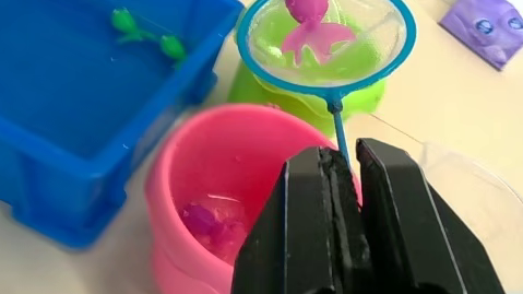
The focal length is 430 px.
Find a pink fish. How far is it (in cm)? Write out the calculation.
Location: (306, 2)
Endpoints: (285, 0), (330, 54)
Size in pixels = sqrt((330 - 285)^2 + (54 - 0)^2) = 70 px
Real size: about 2.9 cm
Depth = focal length * real size / size in pixels = 430 * 2.9 / 70 = 17.8 cm
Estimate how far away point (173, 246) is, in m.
0.190
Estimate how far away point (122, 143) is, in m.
0.225
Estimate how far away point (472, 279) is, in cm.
6.0
